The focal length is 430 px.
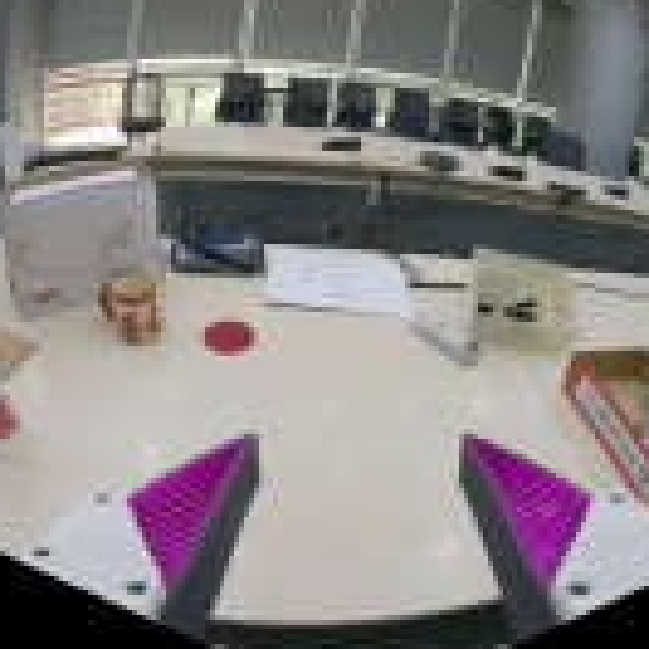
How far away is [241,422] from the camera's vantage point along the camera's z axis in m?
0.559

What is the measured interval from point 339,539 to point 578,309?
0.813 meters

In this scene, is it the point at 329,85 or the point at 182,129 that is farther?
the point at 329,85

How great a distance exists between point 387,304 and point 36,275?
0.673 m

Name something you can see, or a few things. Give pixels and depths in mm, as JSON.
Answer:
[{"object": "small red disc", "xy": [231, 339], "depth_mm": 705}, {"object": "white box", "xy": [75, 236], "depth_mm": 641}, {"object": "big table", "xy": [329, 470], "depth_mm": 509}, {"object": "small cup-like container", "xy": [134, 304], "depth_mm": 620}]

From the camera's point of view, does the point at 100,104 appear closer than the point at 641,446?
No

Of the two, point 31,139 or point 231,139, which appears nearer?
point 231,139

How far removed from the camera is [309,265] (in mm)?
928

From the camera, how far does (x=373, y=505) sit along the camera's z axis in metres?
0.471

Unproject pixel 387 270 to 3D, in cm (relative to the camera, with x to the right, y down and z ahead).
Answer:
(14.2, -12.0, 94.9)

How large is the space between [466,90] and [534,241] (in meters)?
3.863

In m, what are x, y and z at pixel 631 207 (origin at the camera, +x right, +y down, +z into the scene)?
(1.848, -0.669, 2.009)

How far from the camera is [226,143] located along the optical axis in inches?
81.34

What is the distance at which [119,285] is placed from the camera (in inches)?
24.96

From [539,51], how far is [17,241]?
700.5cm

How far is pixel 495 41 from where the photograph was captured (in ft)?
15.699

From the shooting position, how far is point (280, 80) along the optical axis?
466.9cm

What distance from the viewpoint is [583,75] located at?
3429 millimetres
